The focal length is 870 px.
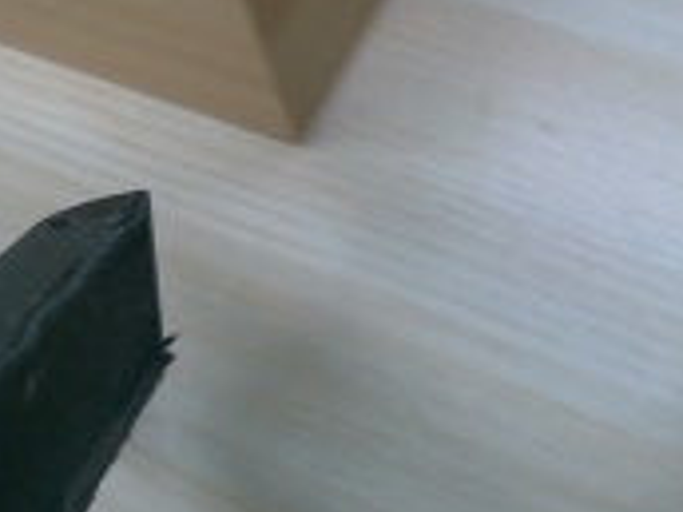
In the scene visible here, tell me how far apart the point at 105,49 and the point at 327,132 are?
0.115 feet

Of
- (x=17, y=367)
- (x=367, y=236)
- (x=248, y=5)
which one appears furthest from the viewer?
(x=367, y=236)

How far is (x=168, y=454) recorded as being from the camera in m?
0.115

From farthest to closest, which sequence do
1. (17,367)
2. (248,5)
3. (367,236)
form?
1. (367,236)
2. (248,5)
3. (17,367)

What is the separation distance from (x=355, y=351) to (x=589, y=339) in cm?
3.1

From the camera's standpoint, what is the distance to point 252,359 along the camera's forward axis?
4.65 inches

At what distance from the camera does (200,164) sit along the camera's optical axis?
131mm

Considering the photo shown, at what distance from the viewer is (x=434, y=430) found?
4.35 inches

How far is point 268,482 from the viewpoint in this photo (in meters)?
0.111

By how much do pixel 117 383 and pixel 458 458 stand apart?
0.149 feet

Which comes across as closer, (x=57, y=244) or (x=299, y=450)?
(x=57, y=244)

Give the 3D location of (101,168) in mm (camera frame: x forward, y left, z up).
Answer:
(134, 36, 13)

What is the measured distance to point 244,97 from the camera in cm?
12.2

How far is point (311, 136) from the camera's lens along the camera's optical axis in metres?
0.130

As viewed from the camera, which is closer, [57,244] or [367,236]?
[57,244]

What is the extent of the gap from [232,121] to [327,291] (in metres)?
0.031

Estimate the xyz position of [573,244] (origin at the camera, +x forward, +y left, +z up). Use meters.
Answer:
(0.117, -0.032, 0.002)

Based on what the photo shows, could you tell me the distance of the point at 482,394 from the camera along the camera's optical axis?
111 mm

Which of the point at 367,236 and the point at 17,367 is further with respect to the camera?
the point at 367,236

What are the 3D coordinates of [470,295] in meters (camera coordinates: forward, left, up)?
(0.117, -0.018, -0.005)

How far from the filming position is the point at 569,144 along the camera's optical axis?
12.3 centimetres

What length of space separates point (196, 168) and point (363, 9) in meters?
0.035
